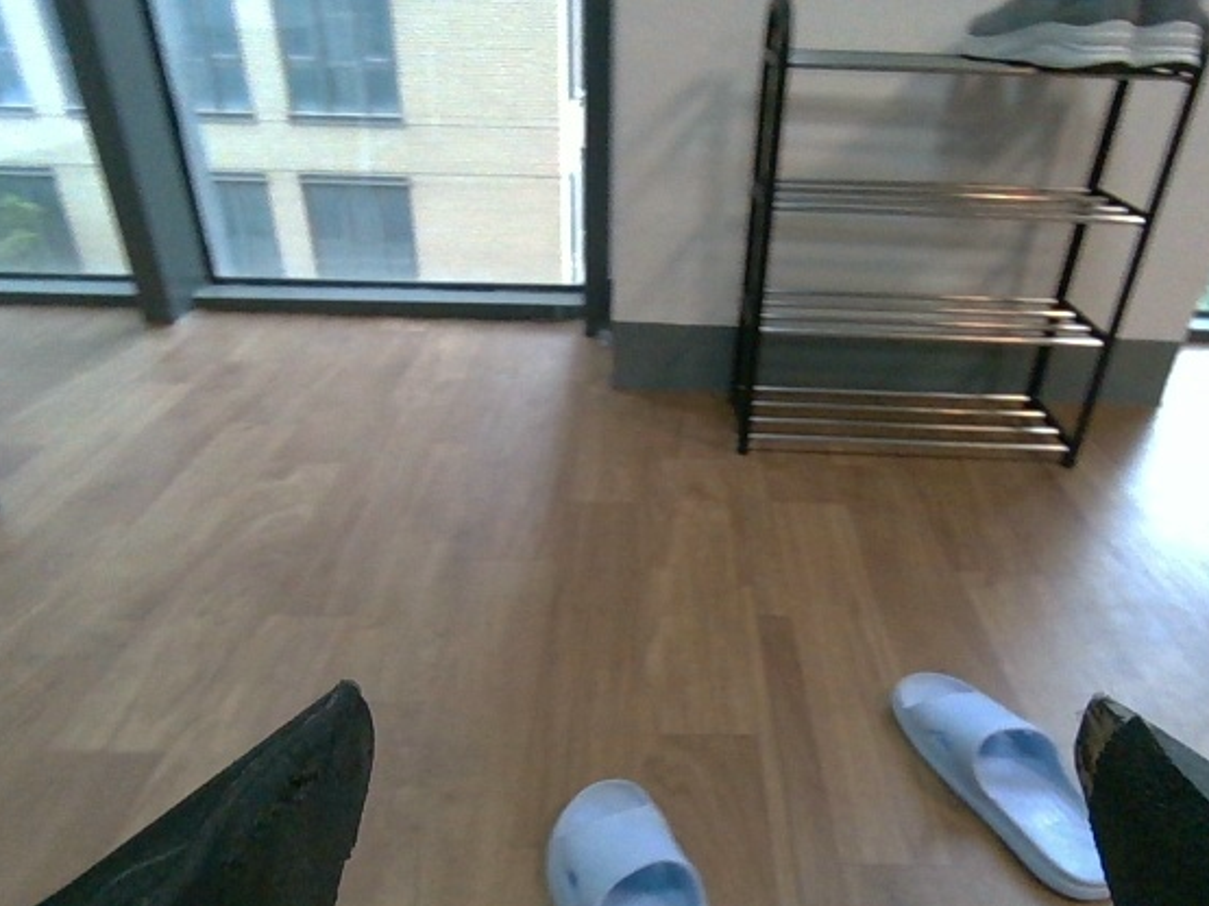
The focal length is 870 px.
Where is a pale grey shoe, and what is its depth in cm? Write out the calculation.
Location: (1044, 31)
Edge pixels: (968, 32), (1133, 32)
Size in pixels = 1133 - 968 = 165 px
Real size: about 19.6 cm
Distance from the camera = focal length * real size / size in pixels = 870 * 19.6 / 165 = 103.3 cm
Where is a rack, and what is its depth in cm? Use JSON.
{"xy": [1048, 314], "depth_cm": 131.2}
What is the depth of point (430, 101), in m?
1.654
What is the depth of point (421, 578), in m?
0.976
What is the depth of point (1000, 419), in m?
1.358
